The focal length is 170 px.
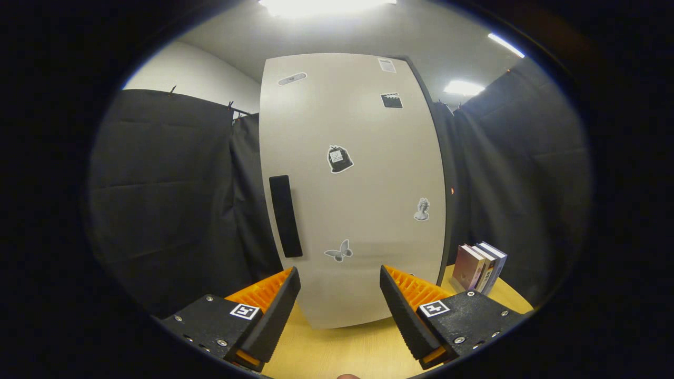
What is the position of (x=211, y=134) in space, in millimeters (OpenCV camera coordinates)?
(-845, -461, 814)

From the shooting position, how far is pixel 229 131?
3.196 feet

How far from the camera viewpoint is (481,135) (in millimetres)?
753

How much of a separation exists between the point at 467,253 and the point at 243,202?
43.85 inches

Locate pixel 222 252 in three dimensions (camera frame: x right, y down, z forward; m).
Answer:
(-0.677, 0.371, 0.767)

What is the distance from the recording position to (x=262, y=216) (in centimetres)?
89.4

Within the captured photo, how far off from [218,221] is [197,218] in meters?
0.139

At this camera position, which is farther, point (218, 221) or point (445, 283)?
point (218, 221)

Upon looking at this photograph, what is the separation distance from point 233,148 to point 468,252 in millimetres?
1376

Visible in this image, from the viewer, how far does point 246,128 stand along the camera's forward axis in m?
1.013

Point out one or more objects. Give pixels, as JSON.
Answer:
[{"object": "black vertical handle", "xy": [285, 216]}, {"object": "wooden table", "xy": [358, 347]}, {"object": "tall pale cabinet", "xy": [353, 189]}]

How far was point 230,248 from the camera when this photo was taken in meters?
0.811

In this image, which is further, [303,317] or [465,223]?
[465,223]

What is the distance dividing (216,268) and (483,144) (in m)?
1.792

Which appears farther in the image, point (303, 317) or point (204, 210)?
point (204, 210)

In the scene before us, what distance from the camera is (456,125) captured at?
953 millimetres

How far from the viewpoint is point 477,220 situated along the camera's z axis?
2.681ft

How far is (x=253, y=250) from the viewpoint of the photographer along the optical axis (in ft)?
2.843
